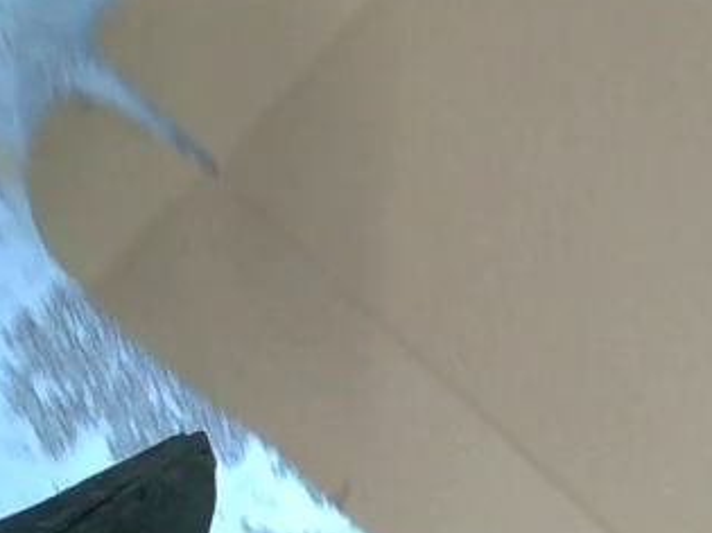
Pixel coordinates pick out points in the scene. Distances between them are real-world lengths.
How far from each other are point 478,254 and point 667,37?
0.09 meters

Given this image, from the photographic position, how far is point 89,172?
33.2 centimetres

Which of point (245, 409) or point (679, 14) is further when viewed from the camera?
point (245, 409)

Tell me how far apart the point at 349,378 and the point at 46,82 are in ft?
0.45

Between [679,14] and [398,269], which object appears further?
[398,269]

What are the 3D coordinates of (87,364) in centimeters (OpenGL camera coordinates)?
(-8.8, -3.3, -33.6)

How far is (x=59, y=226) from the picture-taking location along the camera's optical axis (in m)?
0.33

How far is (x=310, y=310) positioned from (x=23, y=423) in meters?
0.10

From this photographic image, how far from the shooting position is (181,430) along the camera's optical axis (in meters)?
0.34

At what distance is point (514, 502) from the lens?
1.143 ft

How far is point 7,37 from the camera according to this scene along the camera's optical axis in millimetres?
329

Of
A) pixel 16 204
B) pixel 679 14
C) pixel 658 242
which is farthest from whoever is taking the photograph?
pixel 16 204

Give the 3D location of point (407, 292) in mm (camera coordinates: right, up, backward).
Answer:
(19, -9, -338)

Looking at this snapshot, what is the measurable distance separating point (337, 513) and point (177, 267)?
10.2 centimetres

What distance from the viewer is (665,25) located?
0.938ft

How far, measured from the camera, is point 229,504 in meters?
0.34

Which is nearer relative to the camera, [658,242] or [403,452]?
[658,242]

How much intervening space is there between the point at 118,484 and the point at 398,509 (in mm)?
236

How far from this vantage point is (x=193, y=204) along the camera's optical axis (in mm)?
335

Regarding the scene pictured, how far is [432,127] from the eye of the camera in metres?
0.31

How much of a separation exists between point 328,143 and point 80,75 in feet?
0.27

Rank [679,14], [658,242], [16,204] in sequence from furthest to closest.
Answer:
[16,204], [658,242], [679,14]

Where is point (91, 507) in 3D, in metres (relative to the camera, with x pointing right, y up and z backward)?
(-0.030, -0.028, -0.115)
